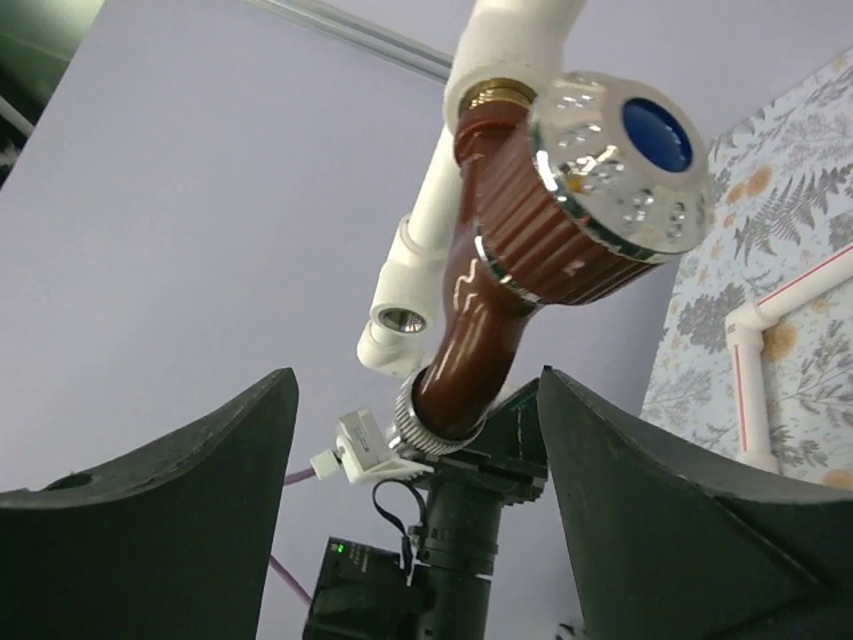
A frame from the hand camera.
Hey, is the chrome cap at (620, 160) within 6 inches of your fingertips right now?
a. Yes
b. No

a.

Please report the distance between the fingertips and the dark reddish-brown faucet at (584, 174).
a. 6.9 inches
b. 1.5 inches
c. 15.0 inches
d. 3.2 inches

d.

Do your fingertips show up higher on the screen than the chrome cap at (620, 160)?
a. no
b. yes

a.

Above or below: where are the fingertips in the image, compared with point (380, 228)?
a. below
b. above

a.

